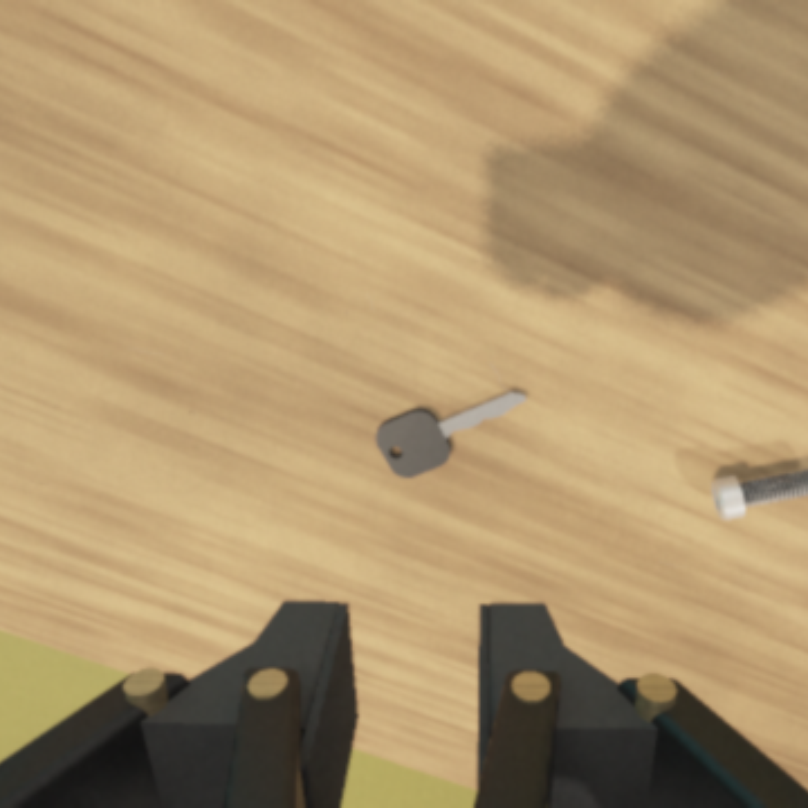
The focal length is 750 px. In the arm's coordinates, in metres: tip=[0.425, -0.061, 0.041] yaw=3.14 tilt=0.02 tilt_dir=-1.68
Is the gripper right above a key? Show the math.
Key: pixel (432, 434)
Spot straight below the gripper: (448, 383)
Error right in the picture ≈ -0.005 m
Error up in the picture ≈ -0.015 m
Picture right, in the arm's axes = (cos(yaw), sin(yaw)) = (cos(3.14), sin(3.14)) = (-1.000, 0.002)
Picture up, in the arm's axes = (-sin(yaw), cos(yaw)) = (-0.002, -1.000)
Move = error right × picture right + error up × picture up = -0.005 × (-1.000, 0.002) + (-0.015) × (-0.002, -1.000) = (0.005, 0.015) m
Goal = tip + move = (0.425, -0.061) + (0.005, 0.015) = (0.430, -0.046) m
Length of the move = √(0.005² + 0.015²) = 0.016 m
Lined up (within 0.02 m)? 0.016 < 0.02, so yes
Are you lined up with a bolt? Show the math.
Bolt: pixel (761, 492)
Spot straight below the gripper: (448, 383)
Error right in the picture ≈ 0.091 m
Error up in the picture ≈ -0.031 m
Picture right, in the arm's axes = (cos(yaw), sin(yaw)) = (cos(3.14), sin(3.14)) = (-1.000, 0.002)
Picture up, in the arm's axes = (-sin(yaw), cos(yaw)) = (-0.002, -1.000)
Move = error right × picture right + error up × picture up = 0.091 × (-1.000, 0.002) + (-0.031) × (-0.002, -1.000) = (-0.091, 0.031) m
Goal = tip + move = (0.425, -0.061) + (-0.091, 0.031) = (0.334, -0.030) m
Length of the move = √((-0.091)² + 0.031²) = 0.096 m
Lined up (within 0.02 m)? 0.096 ≥ 0.02, so no
